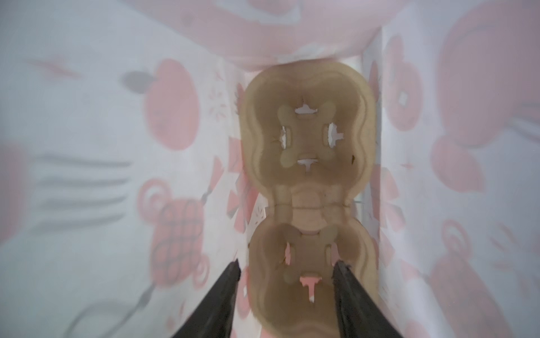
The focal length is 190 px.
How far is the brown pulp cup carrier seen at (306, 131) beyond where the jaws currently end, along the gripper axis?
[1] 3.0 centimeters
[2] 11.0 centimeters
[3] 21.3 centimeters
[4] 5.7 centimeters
4
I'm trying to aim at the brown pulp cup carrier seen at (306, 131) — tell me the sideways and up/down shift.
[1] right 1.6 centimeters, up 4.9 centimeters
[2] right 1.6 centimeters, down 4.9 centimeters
1
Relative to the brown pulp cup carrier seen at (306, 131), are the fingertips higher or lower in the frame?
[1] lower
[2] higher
1
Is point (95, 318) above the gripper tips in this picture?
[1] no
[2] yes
1
